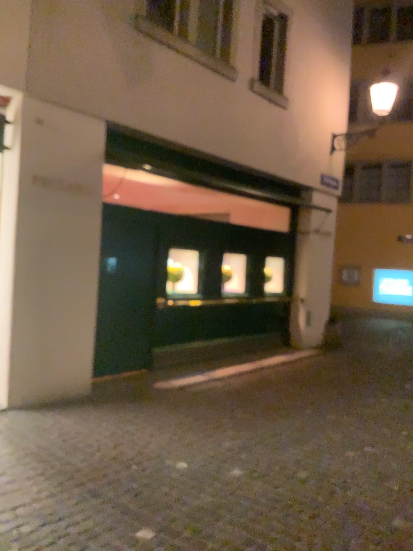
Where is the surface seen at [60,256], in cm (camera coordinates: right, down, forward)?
(-152, -14, 488)

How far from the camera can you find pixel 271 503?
9.92 ft

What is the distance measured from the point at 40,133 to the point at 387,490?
14.7 feet

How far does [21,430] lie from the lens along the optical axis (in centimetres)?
409

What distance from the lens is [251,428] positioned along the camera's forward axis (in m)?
4.45

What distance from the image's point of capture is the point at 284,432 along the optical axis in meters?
4.34

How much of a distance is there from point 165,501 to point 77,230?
2.97 metres

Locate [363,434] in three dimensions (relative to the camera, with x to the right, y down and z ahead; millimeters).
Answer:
(1468, 1537, 4340)

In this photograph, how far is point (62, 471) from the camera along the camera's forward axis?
135 inches

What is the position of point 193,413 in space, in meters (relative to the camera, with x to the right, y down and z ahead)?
(-0.12, 1.49, 4.82)

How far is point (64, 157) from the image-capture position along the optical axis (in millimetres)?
4914

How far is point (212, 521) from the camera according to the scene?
280 centimetres

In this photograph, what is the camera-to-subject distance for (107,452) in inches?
149

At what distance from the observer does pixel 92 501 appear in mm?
3020
